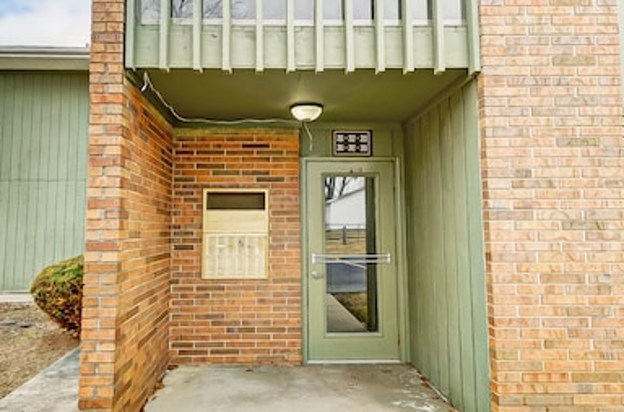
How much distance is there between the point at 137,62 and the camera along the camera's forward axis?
2971 millimetres

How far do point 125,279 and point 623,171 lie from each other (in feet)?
11.3

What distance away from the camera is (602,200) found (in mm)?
3109

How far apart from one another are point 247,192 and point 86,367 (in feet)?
7.69

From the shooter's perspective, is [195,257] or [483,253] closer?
[483,253]

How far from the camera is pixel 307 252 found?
4.72m

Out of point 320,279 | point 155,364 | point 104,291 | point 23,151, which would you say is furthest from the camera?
point 23,151

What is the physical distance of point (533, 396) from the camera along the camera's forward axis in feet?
9.85

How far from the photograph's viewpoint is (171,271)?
4523mm

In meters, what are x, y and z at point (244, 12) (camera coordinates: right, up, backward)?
(-0.48, 1.36, -3.09)

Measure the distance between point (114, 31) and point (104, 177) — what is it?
991 mm

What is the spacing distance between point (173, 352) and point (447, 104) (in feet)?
11.5

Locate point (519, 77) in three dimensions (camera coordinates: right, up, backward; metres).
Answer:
(1.39, 0.88, -3.12)

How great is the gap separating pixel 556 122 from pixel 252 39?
6.99ft

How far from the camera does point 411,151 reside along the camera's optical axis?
4592 millimetres

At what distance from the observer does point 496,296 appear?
3.03m

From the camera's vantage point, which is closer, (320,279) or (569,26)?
(569,26)

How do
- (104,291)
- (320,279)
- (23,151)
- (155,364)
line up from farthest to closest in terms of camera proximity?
(23,151) → (320,279) → (155,364) → (104,291)

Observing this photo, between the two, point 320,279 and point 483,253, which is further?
point 320,279

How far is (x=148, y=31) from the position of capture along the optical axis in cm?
299

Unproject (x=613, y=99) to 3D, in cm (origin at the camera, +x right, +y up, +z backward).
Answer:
(201, 72, -314)

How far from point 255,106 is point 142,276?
1.79 meters

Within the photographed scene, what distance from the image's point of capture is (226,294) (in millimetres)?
4579
